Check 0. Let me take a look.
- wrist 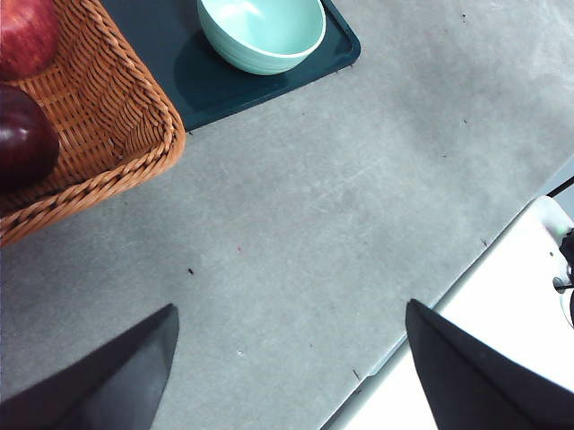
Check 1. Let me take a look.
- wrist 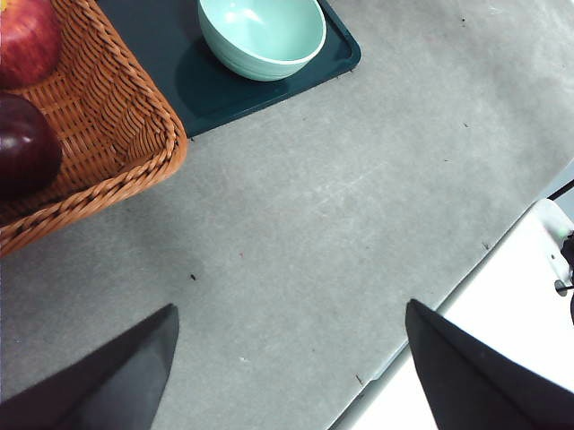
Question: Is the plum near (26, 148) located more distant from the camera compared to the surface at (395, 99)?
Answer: No

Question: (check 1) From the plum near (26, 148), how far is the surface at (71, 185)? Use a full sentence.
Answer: The straight-line distance between the plum near (26, 148) and the surface at (71, 185) is 5.8 centimetres.

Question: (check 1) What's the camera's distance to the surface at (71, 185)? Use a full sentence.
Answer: The camera's distance to the surface at (71, 185) comes out to 29.5 centimetres.

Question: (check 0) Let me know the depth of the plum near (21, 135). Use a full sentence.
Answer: Seen from the camera, the plum near (21, 135) lies at a depth of 23.7 centimetres.

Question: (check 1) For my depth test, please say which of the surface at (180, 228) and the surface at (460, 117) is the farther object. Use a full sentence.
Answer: Measured from the camera, the farther of the surface at (180, 228) and the surface at (460, 117) is the surface at (460, 117).

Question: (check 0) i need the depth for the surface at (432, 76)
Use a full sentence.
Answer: Judging by eye, the surface at (432, 76) is 51.9 centimetres from the camera.

